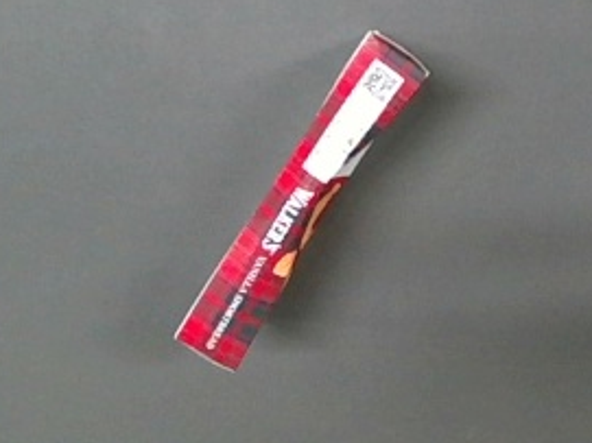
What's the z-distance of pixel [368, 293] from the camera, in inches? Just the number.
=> 22.7
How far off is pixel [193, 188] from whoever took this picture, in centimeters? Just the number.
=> 57.6
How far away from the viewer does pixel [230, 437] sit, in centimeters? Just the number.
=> 60.9
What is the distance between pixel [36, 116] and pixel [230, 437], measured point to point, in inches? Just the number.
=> 10.0
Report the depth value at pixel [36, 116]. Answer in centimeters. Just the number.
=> 57.7
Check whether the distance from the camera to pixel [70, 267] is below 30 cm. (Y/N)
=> N
